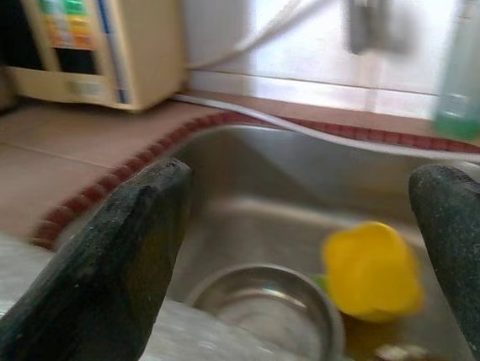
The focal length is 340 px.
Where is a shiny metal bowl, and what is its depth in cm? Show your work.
Pixel: (270, 301)
Opposite edges: (213, 275), (343, 335)
Span in the image = sqrt((343 - 213)**2 + (335 - 275)**2) = 143 px
True span ~ 15.4 cm
Depth = focal length * true span / span in the image = 340 * 15.4 / 143 = 36.6 cm
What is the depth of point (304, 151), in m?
0.474
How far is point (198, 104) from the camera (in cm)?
53.5
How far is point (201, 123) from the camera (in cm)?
48.6
